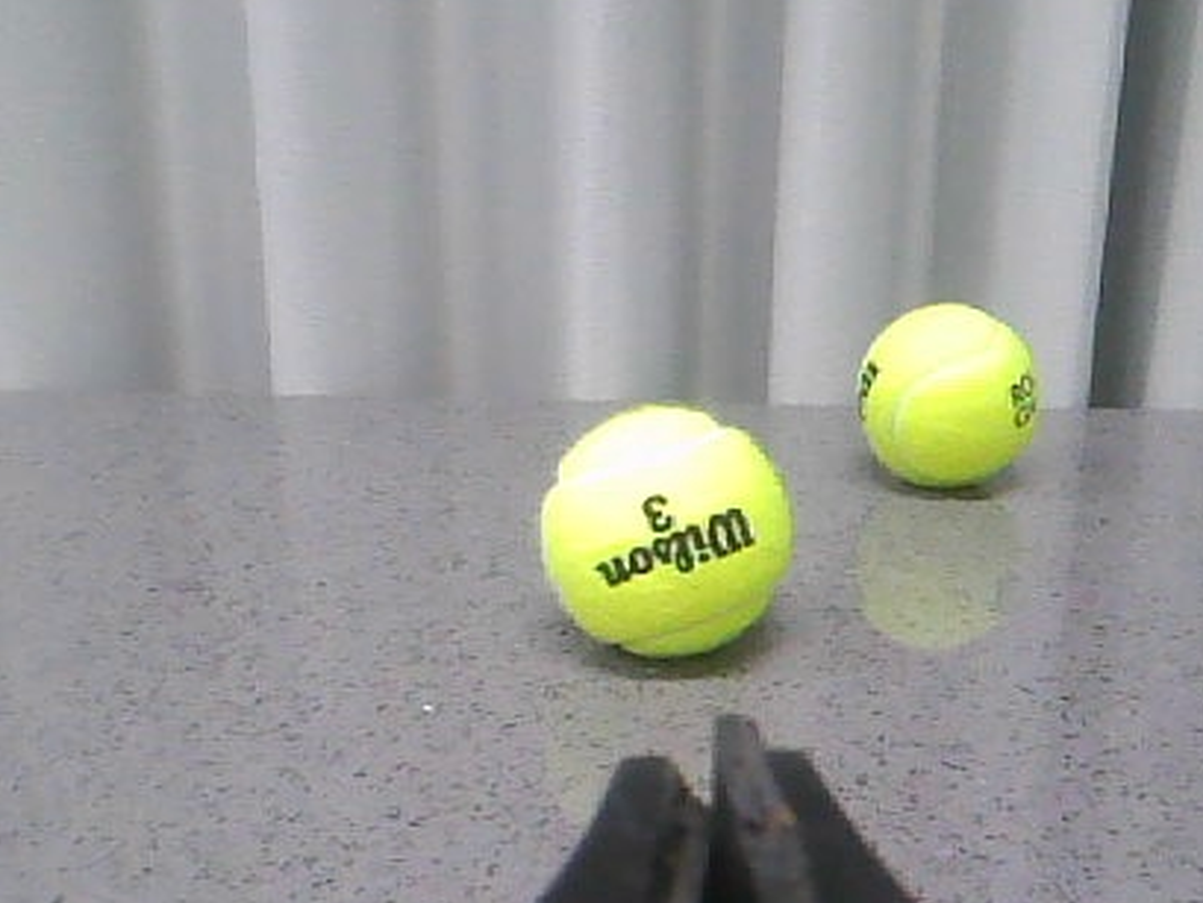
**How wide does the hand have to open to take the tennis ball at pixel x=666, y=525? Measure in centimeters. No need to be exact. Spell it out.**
Seven centimetres.

